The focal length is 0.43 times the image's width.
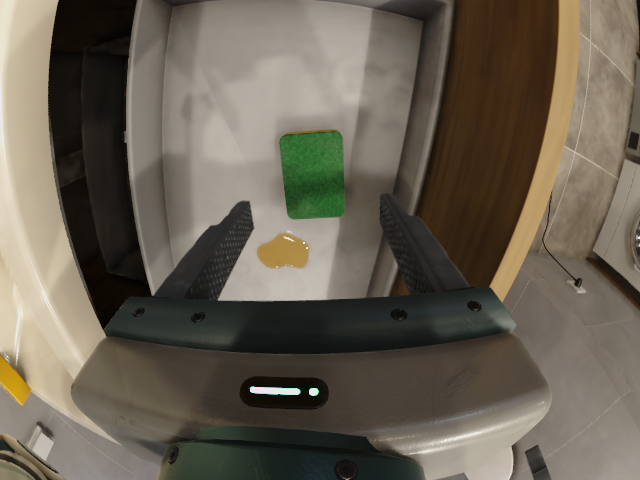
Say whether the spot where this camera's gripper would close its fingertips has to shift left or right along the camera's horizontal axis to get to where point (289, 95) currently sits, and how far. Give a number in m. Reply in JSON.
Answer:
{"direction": "left", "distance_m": 0.030}

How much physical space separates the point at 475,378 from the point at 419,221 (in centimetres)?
11.2

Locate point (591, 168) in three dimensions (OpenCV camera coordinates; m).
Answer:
(1.395, -0.367, 0.867)

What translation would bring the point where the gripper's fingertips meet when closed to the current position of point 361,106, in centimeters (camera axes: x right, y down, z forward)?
(4.9, -12.5, 6.6)

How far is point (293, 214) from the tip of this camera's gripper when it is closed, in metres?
0.097

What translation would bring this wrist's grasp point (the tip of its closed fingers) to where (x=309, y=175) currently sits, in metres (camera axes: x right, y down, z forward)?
(-0.007, -0.045, 0.073)

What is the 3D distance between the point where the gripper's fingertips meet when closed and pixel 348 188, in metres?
0.124

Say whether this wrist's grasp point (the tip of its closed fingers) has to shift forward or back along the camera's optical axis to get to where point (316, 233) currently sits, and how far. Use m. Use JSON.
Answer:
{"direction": "forward", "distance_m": 0.140}

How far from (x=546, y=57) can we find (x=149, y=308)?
206mm

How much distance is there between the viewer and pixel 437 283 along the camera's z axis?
10.0 cm

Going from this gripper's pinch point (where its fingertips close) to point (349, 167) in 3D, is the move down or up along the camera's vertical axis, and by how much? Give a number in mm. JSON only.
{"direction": "up", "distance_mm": 62}

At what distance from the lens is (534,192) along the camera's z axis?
0.352 feet

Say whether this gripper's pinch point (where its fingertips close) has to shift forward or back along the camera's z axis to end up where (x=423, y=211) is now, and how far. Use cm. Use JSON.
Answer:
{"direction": "forward", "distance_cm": 4.0}

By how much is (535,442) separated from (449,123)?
1.120m

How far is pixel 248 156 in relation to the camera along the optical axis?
302 millimetres

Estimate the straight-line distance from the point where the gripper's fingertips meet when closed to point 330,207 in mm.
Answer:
91

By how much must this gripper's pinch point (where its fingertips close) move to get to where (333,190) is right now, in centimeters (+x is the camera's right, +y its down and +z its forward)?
(1.8, -3.1, 8.0)

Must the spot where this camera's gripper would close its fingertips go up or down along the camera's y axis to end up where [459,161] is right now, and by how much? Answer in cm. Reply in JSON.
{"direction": "up", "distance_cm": 3.7}

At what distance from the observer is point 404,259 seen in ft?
0.453

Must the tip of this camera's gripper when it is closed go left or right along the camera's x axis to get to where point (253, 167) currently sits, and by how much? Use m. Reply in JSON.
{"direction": "left", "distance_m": 0.075}
